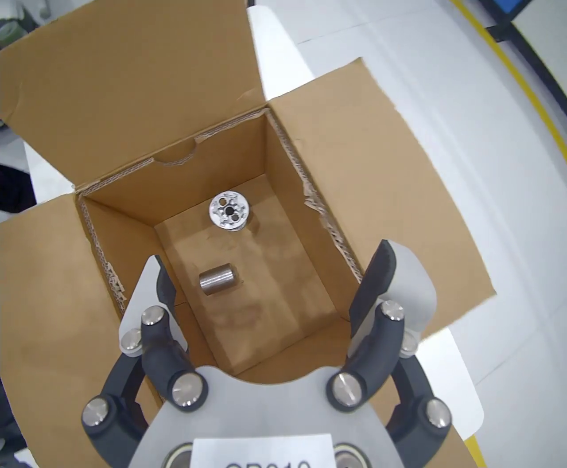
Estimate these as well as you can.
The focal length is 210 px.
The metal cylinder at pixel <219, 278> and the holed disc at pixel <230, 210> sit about 4.1 inches from each other.
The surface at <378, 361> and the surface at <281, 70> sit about 21.1 inches from each other.
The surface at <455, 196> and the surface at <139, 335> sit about 56.3 inches from each other.
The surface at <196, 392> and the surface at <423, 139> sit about 57.7 inches from each other.
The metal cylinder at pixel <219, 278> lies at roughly 12.8 inches from the camera.
